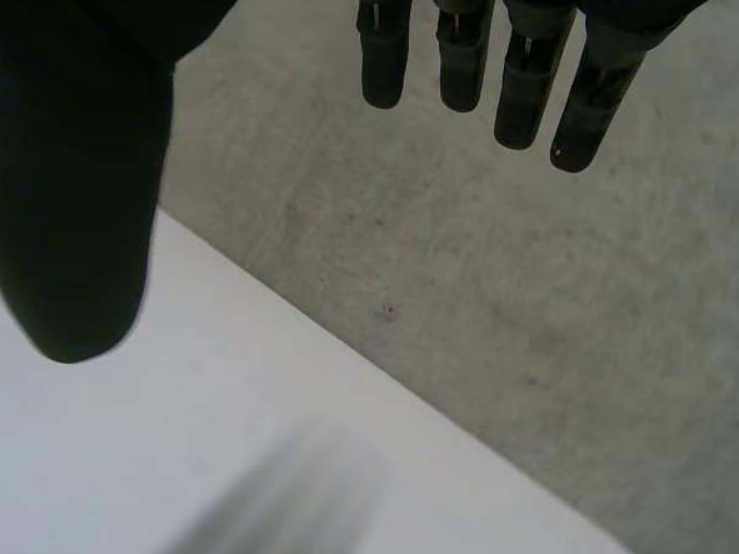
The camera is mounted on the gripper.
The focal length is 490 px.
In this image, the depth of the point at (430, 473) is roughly 21.0 inches.
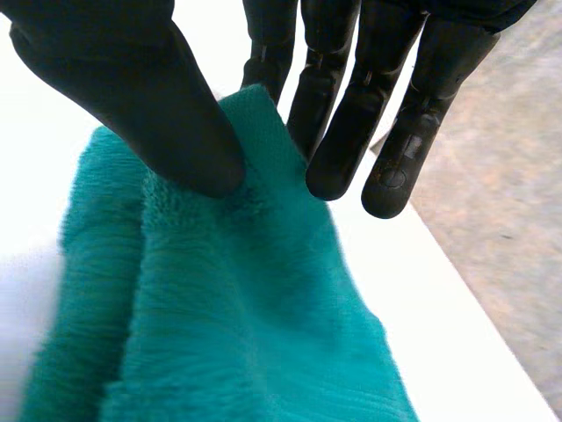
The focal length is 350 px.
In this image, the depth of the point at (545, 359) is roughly 19.1 inches.
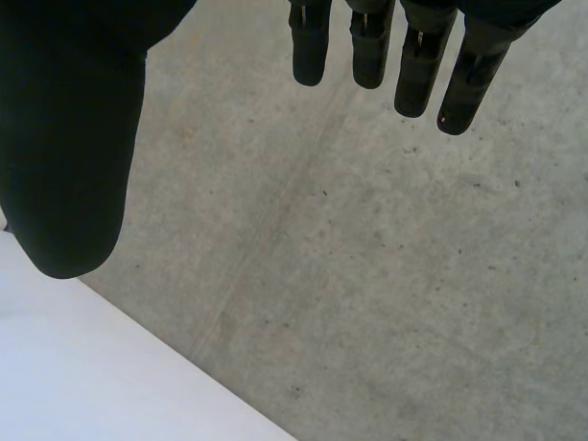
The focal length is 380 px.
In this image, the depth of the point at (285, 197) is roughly 29.6 inches.
